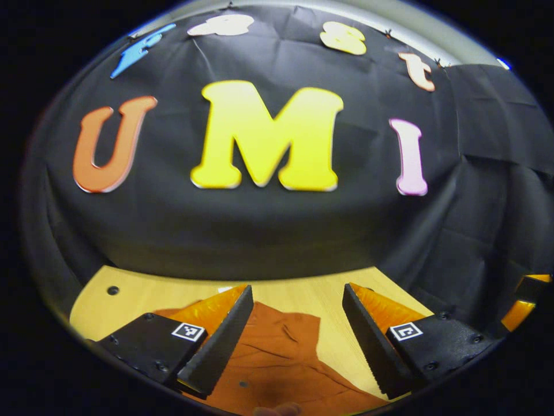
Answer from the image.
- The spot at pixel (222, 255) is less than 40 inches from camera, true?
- Yes.
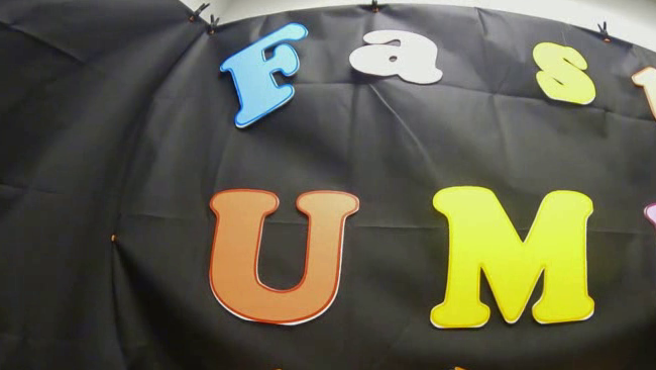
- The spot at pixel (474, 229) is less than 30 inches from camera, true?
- Yes.
